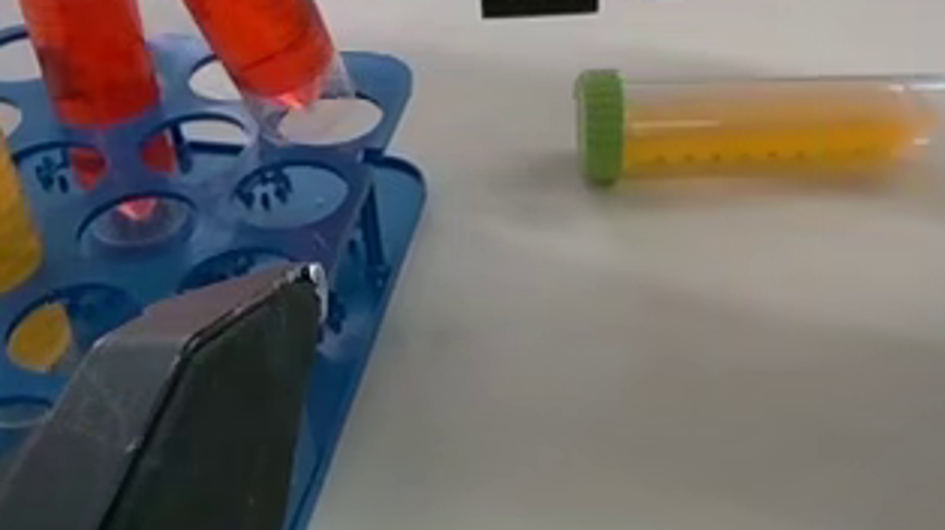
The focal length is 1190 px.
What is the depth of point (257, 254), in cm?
28.8
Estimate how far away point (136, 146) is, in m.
0.314
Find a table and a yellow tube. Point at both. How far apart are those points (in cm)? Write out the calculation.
Table: at (868, 519), depth ≈ 28.1 cm
Yellow tube: at (753, 124), depth ≈ 37.6 cm
Difference in the image plane ≈ 10.5 cm
Depth difference = 37.6 − 28.1 = 9.5 cm
Straight-line distance = √(difference in the image plane² + depth difference²) = √(10.5² + 9.5²) = 14.2 cm
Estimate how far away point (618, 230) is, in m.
0.368
